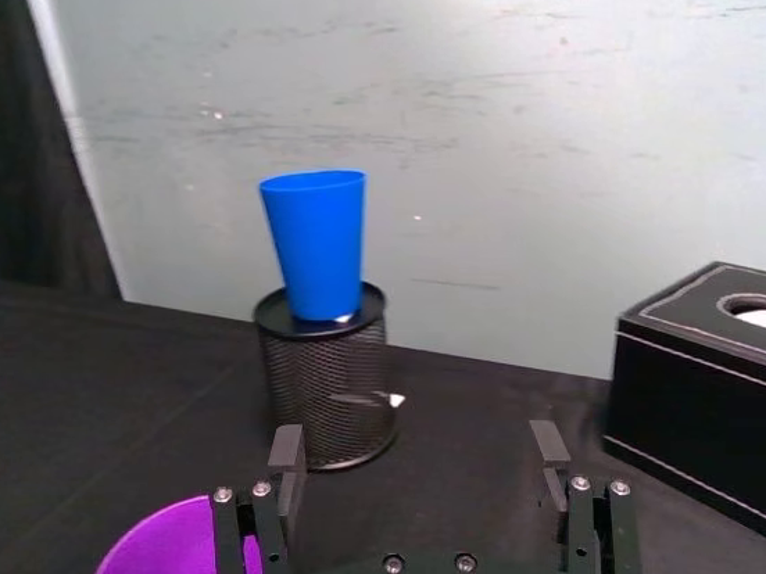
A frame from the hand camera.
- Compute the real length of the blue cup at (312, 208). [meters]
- 0.094 meters.
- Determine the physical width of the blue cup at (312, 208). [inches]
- 2.0 inches.
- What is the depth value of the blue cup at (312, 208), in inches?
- 11.7 inches.
